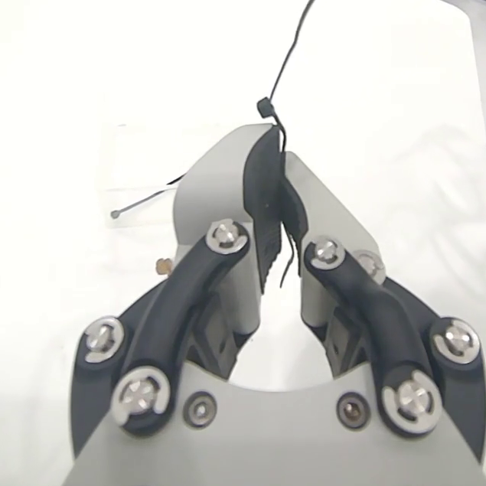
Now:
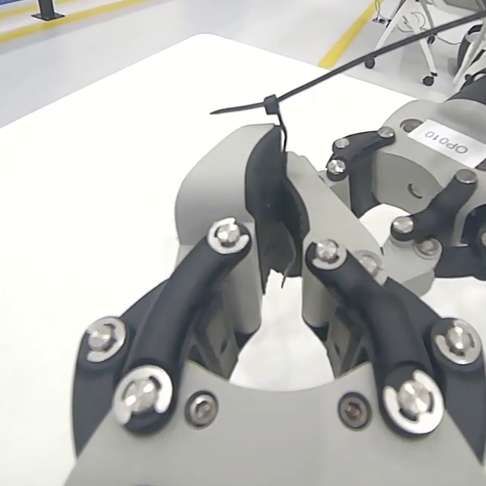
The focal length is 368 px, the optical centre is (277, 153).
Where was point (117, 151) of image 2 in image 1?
[46, 30]
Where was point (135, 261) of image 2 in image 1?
[79, 157]
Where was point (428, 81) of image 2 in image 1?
out of view
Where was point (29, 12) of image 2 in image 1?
out of view
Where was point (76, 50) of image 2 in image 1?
out of view
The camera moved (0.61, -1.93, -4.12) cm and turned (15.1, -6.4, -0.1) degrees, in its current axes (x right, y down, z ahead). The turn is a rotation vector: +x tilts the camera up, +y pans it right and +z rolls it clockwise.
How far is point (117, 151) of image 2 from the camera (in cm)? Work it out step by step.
Same point in image 1: (46, 30)
Lens distortion: too large to triangulate
Estimated depth: about 42.9 cm
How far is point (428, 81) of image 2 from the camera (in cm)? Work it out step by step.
Same point in image 1: out of view, so can't triangulate
Estimated depth: about 228.0 cm
